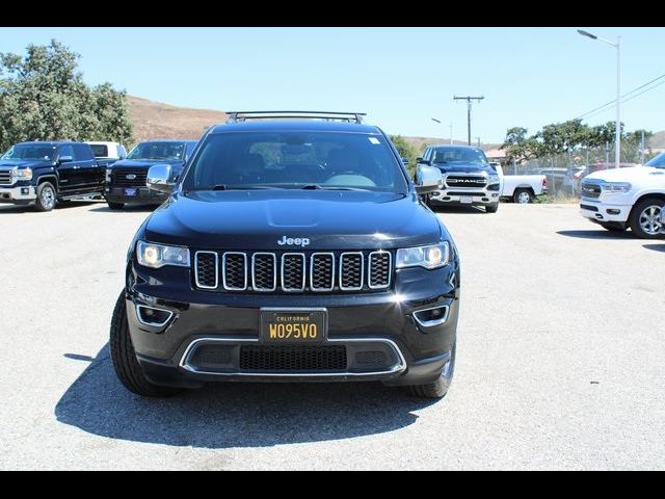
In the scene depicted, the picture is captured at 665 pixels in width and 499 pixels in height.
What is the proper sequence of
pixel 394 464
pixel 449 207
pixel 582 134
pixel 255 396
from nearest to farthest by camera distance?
1. pixel 394 464
2. pixel 255 396
3. pixel 449 207
4. pixel 582 134

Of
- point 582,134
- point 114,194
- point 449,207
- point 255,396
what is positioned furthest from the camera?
point 582,134

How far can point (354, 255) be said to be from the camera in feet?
13.2

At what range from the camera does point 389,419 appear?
4.34m

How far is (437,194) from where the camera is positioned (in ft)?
65.0

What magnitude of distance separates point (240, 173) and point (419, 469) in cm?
262

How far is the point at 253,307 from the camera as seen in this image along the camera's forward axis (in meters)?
3.88

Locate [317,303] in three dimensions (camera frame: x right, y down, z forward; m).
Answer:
(-0.08, 0.27, 3.90)

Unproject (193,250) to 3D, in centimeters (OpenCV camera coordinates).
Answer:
(-73, 0, 402)

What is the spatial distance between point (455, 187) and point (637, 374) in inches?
585

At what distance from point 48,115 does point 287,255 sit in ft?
148

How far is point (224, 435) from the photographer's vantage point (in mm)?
4062

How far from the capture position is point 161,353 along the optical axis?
4051 millimetres

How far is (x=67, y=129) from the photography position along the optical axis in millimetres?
45094

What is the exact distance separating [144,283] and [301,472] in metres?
1.33

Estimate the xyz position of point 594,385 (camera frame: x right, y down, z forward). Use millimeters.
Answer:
(1725, 892, 5004)

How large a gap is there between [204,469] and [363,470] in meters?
0.75

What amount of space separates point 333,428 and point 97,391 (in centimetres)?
161

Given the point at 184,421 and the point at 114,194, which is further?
the point at 114,194

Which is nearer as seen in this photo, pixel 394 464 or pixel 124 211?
pixel 394 464

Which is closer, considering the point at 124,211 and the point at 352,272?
the point at 352,272

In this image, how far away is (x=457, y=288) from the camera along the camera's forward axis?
4.32 meters

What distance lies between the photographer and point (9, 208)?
21156mm
